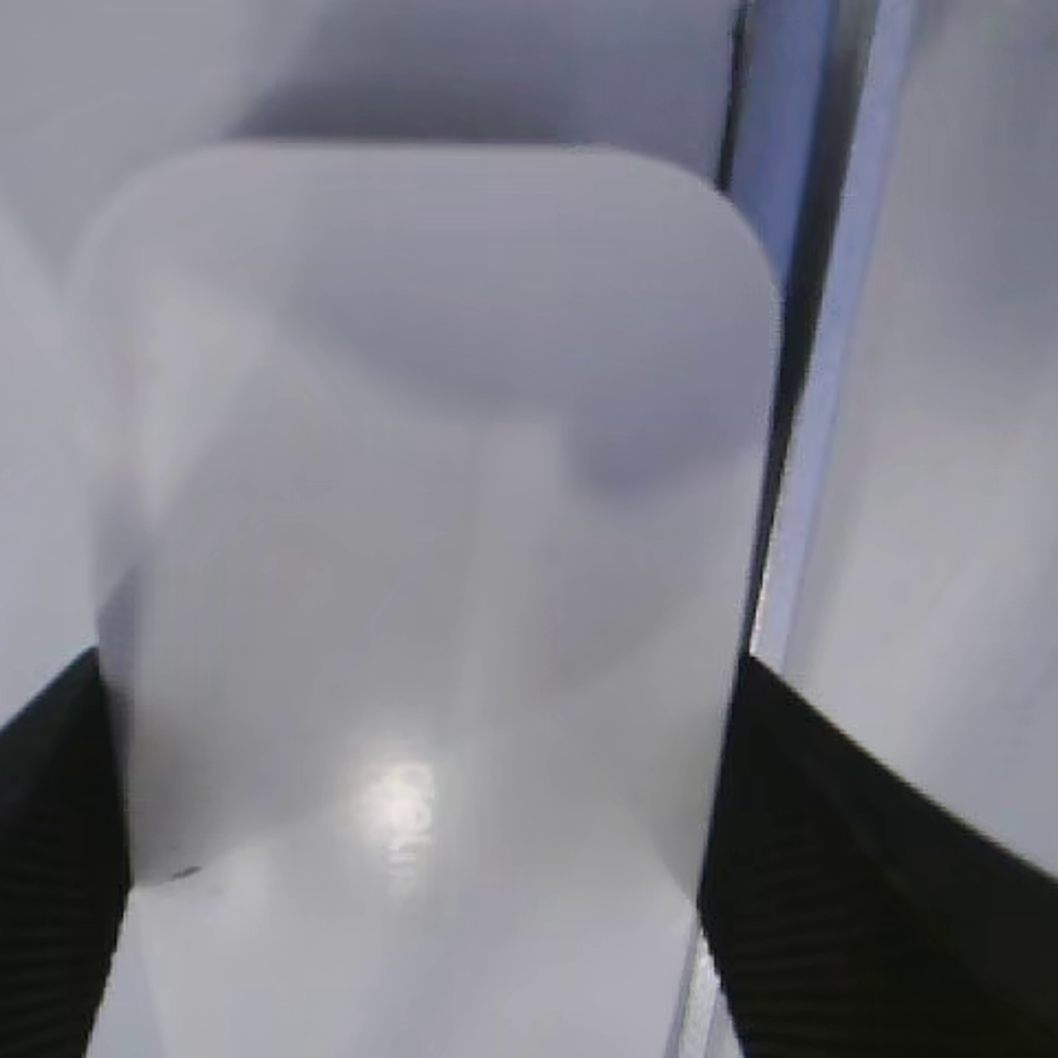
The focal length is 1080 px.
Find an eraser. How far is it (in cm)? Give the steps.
Pixel: (417, 488)
Edges: (100, 599), (743, 599)
Size in pixels = 743 - 100 = 643 px
True size ≈ 6.0 cm
Depth = focal length × true size / size in pixels = 1080 × 6.0 / 643 = 10.1 cm
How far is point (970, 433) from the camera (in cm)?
16.8
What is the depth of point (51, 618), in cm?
16.4
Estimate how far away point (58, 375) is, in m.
0.145
